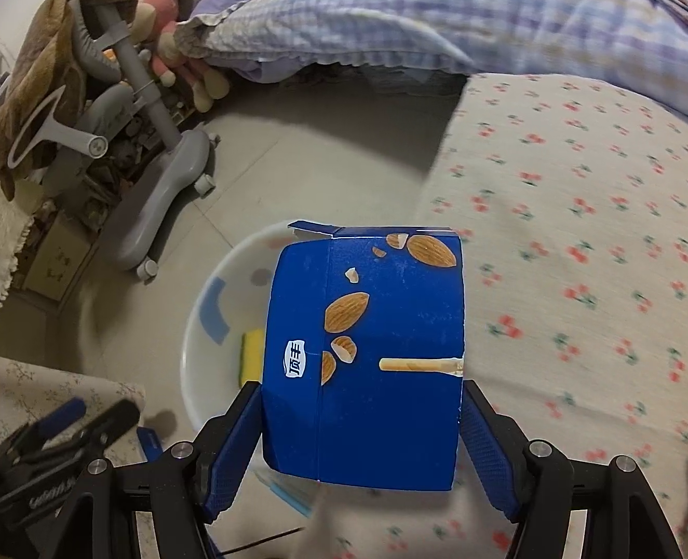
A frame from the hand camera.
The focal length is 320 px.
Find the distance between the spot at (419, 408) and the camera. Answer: 0.097 metres.
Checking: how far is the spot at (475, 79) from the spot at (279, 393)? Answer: 0.342 metres.
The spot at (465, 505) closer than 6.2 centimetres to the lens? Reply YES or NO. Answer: NO.
